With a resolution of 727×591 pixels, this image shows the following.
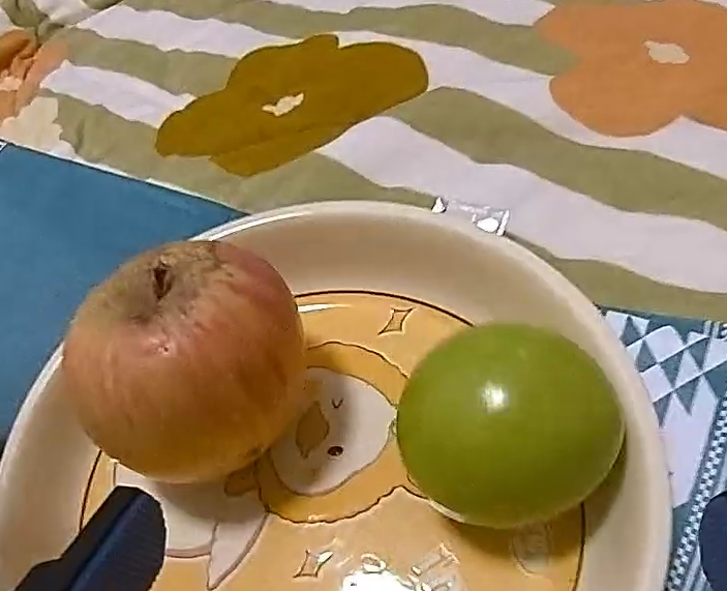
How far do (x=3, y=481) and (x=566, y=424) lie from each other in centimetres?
17.2

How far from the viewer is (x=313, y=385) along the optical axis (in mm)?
210

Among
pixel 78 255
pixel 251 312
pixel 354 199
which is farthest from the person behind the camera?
pixel 354 199

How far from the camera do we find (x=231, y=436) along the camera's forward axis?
16.1 centimetres

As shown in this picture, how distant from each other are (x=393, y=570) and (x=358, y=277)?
10.1 cm

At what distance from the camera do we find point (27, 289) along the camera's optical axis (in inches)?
11.29

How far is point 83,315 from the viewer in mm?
172

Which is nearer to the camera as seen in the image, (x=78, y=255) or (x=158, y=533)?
(x=158, y=533)

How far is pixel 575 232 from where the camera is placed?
1.577 feet

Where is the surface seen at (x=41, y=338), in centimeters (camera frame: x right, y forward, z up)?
(-14.8, 26.3, -1.8)

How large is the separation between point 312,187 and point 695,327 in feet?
1.28

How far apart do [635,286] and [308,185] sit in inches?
11.11

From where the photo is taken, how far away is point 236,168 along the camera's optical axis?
593 mm

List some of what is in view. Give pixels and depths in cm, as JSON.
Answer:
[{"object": "large yellow-red apple", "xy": [185, 358], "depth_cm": 15.1}, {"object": "smooth round green fruit", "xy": [509, 426], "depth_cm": 13.3}]

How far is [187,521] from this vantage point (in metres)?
0.19

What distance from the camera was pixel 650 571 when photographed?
12.3 cm

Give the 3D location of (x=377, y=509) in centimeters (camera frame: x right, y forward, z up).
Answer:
(0.4, 17.9, -6.3)

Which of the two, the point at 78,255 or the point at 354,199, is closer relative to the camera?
the point at 78,255
